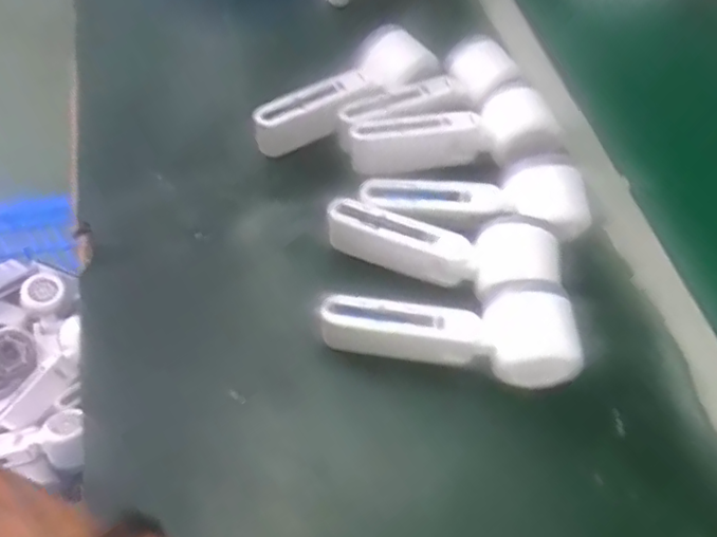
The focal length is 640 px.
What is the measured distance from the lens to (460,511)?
0.41m

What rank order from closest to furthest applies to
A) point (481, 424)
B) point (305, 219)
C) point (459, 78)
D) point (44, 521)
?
point (44, 521) < point (481, 424) < point (305, 219) < point (459, 78)

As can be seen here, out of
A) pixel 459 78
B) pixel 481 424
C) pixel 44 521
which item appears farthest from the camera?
pixel 459 78

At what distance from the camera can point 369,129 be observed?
0.50 metres

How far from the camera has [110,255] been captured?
44.8 centimetres

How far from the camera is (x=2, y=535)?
0.29 metres

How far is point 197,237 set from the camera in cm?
47.4

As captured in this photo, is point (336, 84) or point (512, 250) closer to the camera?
point (512, 250)

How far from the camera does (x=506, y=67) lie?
0.53 metres

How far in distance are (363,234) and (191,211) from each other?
0.446ft

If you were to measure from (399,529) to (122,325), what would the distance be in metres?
0.22

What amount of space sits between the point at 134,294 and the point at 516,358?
256mm

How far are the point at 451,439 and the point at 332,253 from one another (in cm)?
15.5

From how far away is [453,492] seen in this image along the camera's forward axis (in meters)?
0.41

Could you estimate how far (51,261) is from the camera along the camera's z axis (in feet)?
2.91

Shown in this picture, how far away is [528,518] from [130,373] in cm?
27.2

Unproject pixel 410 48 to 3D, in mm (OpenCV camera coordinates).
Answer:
(43, -180, 526)

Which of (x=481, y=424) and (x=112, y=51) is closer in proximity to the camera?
(x=481, y=424)

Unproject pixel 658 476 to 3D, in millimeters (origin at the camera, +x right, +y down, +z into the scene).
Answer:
(183, 127, 394)

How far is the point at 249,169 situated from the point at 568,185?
24.4cm

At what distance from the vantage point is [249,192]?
1.635 feet

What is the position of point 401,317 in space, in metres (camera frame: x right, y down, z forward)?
(0.027, 0.031, 0.410)

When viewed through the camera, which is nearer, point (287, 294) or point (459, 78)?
point (287, 294)
